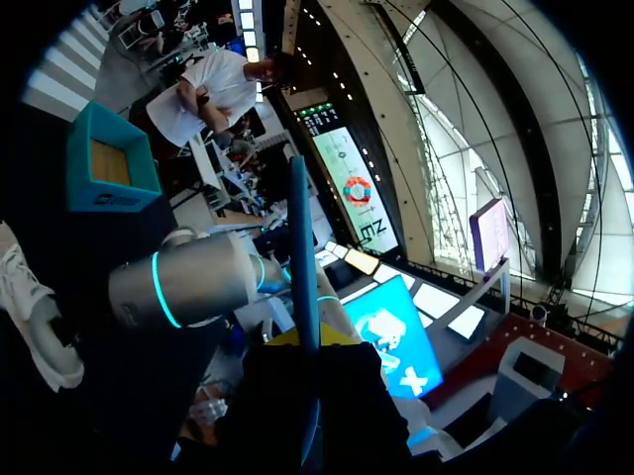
From the lens, pixel 435,347 is about 2.2m away.
From the lens, pixel 412,294 is about 3.6m away.
From the lens, pixel 467,158 is about 3.6m away.
From the lens, pixel 221,139 is about 2.9m away.
From the lens, pixel 212,209 is about 2.4m away.
From the lens, pixel 174,205 is about 2.2m away.
